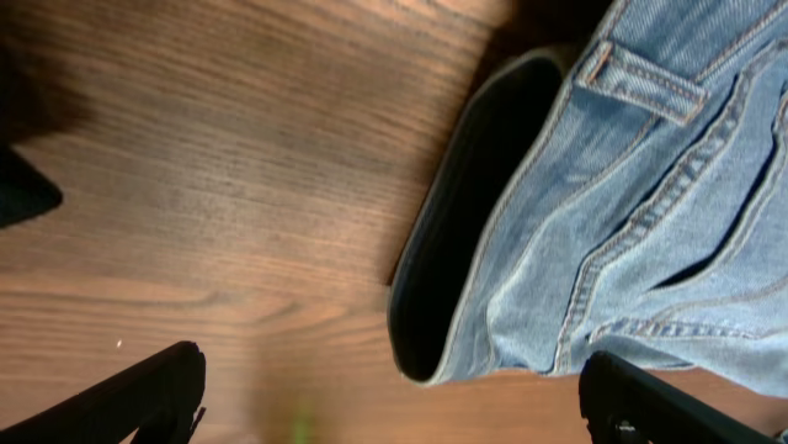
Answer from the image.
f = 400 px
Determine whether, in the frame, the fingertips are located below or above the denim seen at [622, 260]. below
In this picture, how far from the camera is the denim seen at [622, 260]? about 6.7 in
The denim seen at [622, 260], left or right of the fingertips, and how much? right: 3.9 in
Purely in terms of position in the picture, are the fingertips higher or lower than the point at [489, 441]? higher
